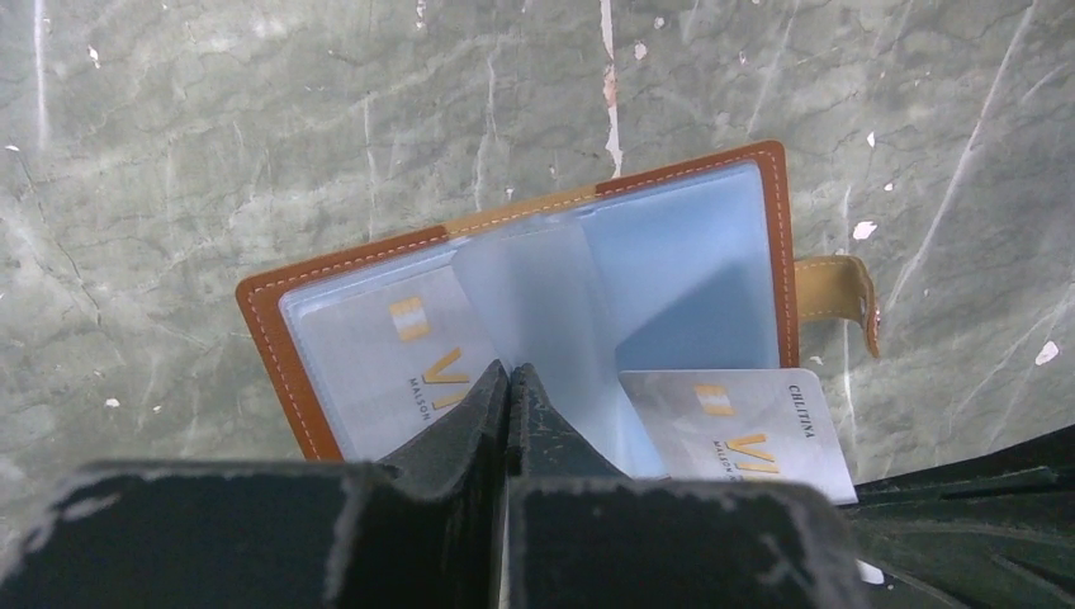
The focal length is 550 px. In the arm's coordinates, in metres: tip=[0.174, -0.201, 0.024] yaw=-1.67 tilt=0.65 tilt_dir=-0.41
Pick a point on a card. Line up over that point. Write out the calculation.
Card: at (737, 424)
Where the gripper would land: (505, 355)
Error right in the picture: about 0.058 m
Error up in the picture: about -0.012 m
Picture right, in the arm's axes = (cos(yaw), sin(yaw)) = (cos(-1.67), sin(-1.67)) = (-0.099, -0.995)
Picture up, in the arm's axes = (-sin(yaw), cos(yaw)) = (0.995, -0.099)
Move = error right * picture right + error up * picture up = 0.058 * (-0.099, -0.995) + (-0.012) * (0.995, -0.099) = (-0.018, -0.057) m
New position = tip + move = (0.174, -0.201) + (-0.018, -0.057) = (0.156, -0.258) m
Distance to move = sqrt((-0.018)^2 + (-0.057)^2) = 0.060 m
Lined up before moving (within 0.02 m)? 0.060 >= 0.02, so no
